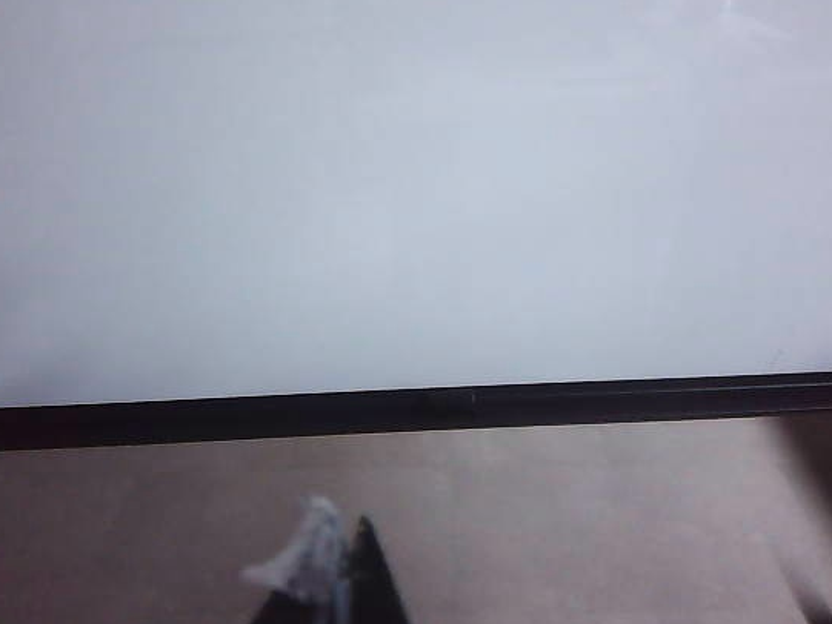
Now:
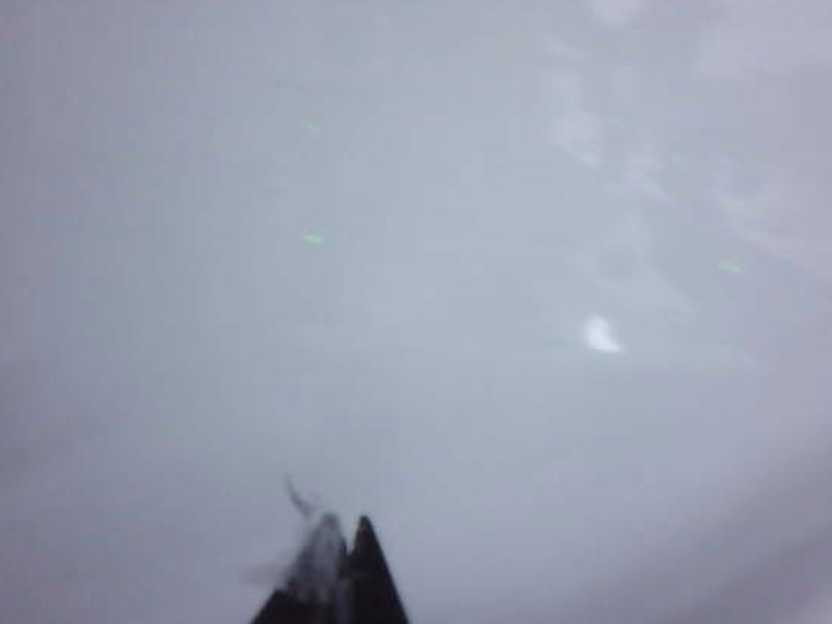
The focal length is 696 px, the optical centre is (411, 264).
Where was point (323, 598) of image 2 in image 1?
on the gripper
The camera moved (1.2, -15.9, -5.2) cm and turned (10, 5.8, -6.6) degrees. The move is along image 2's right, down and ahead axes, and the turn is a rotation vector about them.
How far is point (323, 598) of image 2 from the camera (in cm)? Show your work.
Same point in image 1: it moves with the camera, so can't triangulate
Depth: about 7.9 cm
